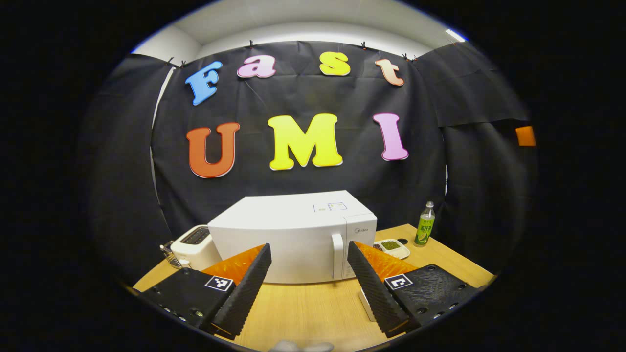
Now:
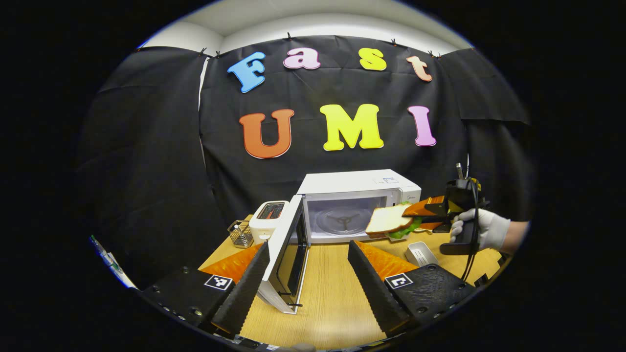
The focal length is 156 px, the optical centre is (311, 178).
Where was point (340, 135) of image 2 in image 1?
[290, 152]
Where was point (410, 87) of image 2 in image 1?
[377, 93]
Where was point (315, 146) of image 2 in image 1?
[261, 165]
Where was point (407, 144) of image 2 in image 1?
[372, 159]
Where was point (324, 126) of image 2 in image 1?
[271, 141]
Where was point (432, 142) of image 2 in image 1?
[403, 154]
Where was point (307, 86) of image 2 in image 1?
[257, 96]
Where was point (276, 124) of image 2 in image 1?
[220, 140]
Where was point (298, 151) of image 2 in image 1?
[242, 170]
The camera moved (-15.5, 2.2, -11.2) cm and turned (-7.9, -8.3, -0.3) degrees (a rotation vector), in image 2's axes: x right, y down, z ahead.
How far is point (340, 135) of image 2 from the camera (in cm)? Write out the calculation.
In image 1: (290, 152)
Lens distortion: too large to triangulate
Depth by eye ≈ 80.9 cm
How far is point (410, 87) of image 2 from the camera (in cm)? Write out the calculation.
In image 1: (377, 93)
Lens distortion: too large to triangulate
Depth by eye ≈ 68.6 cm
